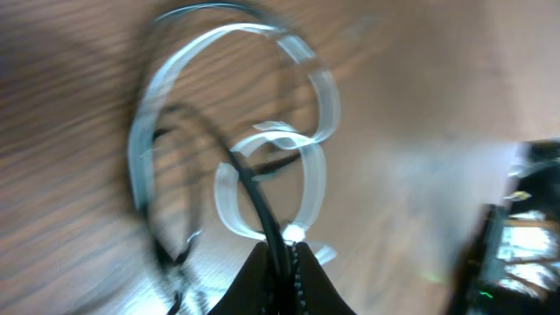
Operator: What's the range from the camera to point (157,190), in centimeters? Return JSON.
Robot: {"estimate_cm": 20.6}
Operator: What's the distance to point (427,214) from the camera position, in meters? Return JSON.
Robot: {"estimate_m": 0.425}
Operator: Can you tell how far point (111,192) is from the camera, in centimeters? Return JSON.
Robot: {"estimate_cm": 18.8}
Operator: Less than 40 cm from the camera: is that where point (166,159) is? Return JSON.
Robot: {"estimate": true}
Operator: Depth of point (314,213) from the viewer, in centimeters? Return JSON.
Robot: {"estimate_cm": 29.3}
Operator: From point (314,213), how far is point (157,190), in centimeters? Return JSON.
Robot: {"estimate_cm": 15.5}
